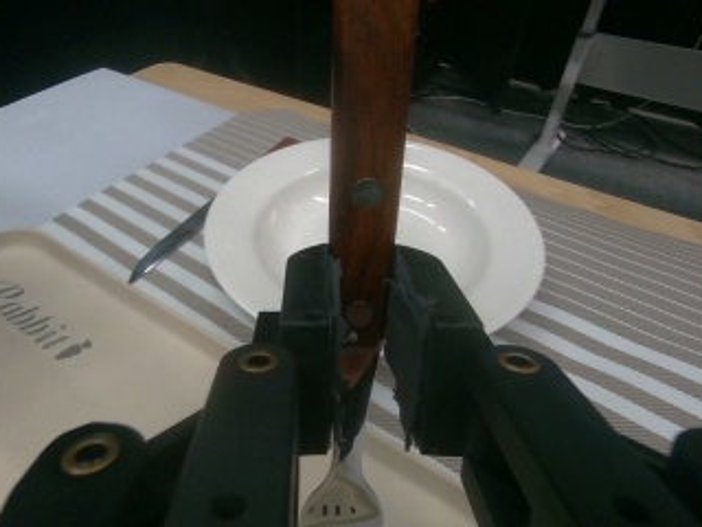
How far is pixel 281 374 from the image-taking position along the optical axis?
6.6cm

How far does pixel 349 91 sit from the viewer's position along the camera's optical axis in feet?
0.247

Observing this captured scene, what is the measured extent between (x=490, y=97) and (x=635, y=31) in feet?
1.485

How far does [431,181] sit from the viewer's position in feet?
1.189

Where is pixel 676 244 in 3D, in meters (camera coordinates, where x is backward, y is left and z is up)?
(-0.384, -0.248, 0.014)

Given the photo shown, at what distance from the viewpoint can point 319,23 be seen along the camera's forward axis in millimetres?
1421

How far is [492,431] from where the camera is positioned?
70 millimetres

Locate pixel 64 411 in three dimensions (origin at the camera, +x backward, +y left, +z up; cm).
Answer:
(-23.4, 14.8, -7.7)

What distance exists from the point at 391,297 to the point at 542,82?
2.155 meters

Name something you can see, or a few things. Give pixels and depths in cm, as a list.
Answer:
- handle [371, 121]: 7.7 cm

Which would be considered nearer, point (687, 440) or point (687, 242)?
point (687, 440)

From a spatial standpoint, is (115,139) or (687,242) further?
(115,139)

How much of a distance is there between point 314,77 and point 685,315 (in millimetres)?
1409

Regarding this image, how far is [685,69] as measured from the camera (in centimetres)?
135.6

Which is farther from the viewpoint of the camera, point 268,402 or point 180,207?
point 180,207

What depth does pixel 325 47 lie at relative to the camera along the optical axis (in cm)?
147.0

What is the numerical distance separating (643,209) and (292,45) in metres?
1.275

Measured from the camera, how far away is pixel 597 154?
1719mm
